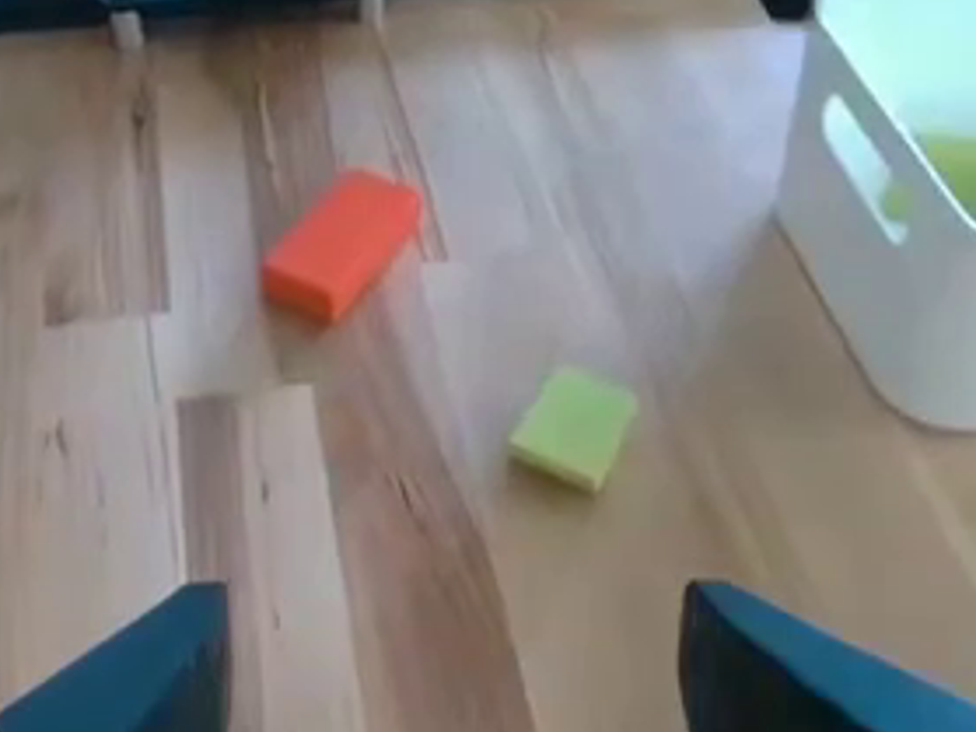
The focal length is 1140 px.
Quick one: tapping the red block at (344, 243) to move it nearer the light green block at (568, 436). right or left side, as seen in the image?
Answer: Left.
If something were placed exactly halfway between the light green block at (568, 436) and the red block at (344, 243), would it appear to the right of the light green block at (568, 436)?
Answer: No.
